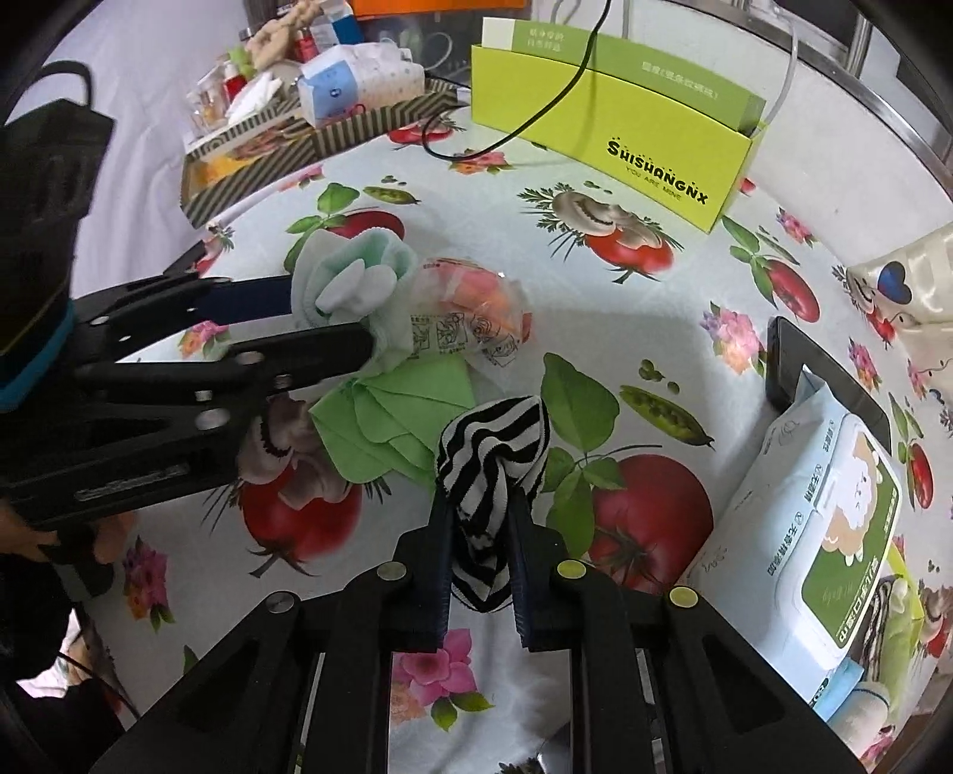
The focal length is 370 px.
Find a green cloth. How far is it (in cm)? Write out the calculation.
Location: (382, 423)
Endpoints: (383, 374), (421, 483)
Size in the image = sqrt((421 - 383)^2 + (483 - 374)^2) = 115 px
Real size ≈ 5.2 cm
Distance from the camera = focal length * real size / size in the image = 370 * 5.2 / 115 = 16.7 cm
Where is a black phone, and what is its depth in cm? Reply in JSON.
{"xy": [782, 367], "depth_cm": 16.4}
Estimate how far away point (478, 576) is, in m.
0.110
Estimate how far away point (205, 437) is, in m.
0.067
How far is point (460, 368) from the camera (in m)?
0.164
